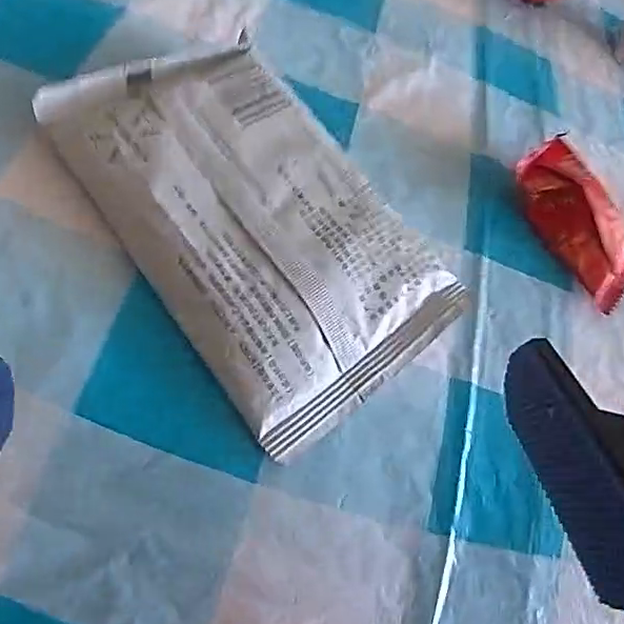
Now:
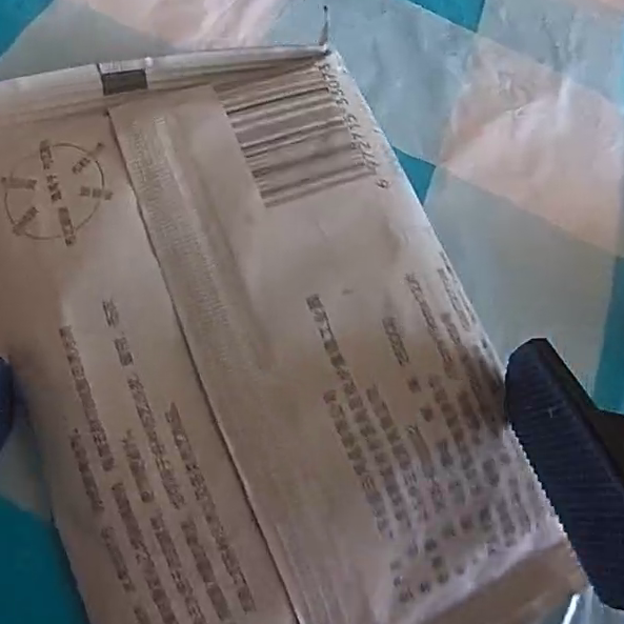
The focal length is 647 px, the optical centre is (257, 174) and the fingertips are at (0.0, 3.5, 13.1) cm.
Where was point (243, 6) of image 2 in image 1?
[237, 20]
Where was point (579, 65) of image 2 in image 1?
[442, 52]
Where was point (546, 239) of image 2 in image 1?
[427, 142]
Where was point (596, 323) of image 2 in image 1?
[462, 188]
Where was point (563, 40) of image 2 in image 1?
[432, 38]
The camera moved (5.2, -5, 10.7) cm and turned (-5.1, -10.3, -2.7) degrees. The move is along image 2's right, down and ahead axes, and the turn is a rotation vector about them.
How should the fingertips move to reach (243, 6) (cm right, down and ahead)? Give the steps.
In image 1: (237, 20)
Lens distortion: small
With the camera's turn undone = (237, 20) rotated by (5.1, 10.3, 2.7) degrees = (364, -43)
Parallax in x = 364 − 243 = 121 px
Pixels from centre = 364 − 257 = 107 px
Depth = (focal length × move right − pixels from centre × move ahead) / parallax = (647 × 5.2 − 107 × 10.7) / 121 = (3364.4 − 1144.9) / 121 = 2219.5 / 121 = 18.3 cm
Right of the camera = (x − centre x) × depth / focal length = (243 − 257) × 18.3 / 647 = -0.4 cm
Down from the camera = (y − centre y) × depth / focal length = (6 − 174) × 18.3 / 647 = -4.8 cm
Offset = (right, down, depth) − fingertips = (-0.4, -4.8, 18.3) − (0.0, 3.5, 13.1) = (-0.4, -8.3, 5.2) cm
If I closed now, would that point be between the fingertips? no
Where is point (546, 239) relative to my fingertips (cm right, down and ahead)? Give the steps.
In image 1: (427, 142)
Lens distortion: large, but it has little effect on this depth
With the camera's turn undone = (427, 142) rotated by (5.1, 10.3, 2.7) degrees = (564, 91)
Parallax in y = 91 − 239 = -148 px
Pixels from centre = 91 − 174 = -83 px
Depth = (focal length × move down − pixels from centre × move ahead) / parallax = (647 × (-5) − (-83) × 10.7) / (-148) = (-3235 − (-888.1)) / (-148) = -2346.9 / (-148) = 15.9 cm
Right of the camera ≈ 7.7 cm
Down from the camera ≈ 1.7 cm
Offset = (right, down, depth) − fingertips = (7.7, 1.7, 15.9) − (0.0, 3.5, 13.1) = (7.7, -1.8, 2.8) cm
If I closed now, would that point be between the fingertips? no
